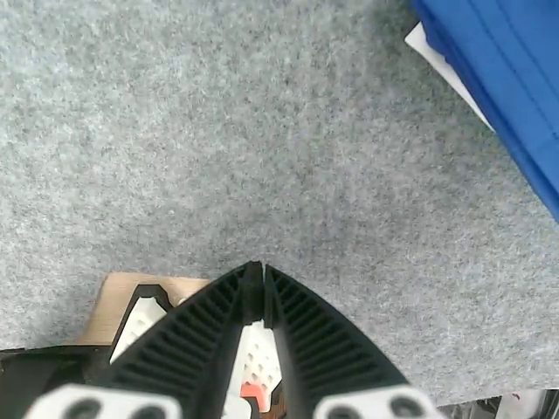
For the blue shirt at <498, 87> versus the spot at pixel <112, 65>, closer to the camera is the blue shirt at <498, 87>.
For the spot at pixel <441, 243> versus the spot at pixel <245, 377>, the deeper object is the spot at pixel <245, 377>.
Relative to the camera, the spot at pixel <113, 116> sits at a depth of 18.5 cm.
